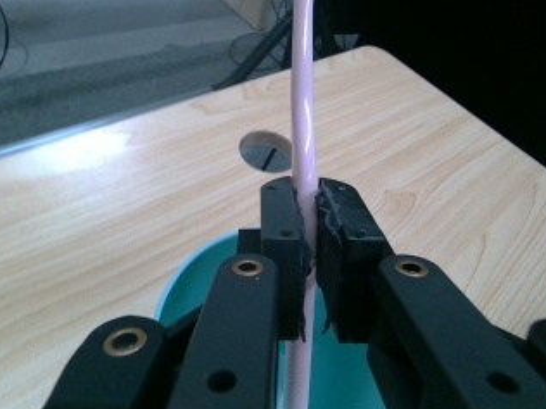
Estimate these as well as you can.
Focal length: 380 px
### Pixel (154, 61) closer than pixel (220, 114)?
nope

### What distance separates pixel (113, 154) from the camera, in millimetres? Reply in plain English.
Pixel (113, 154) sits 283 mm from the camera.

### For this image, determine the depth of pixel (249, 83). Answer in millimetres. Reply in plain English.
From the lens, pixel (249, 83) is about 378 mm away.

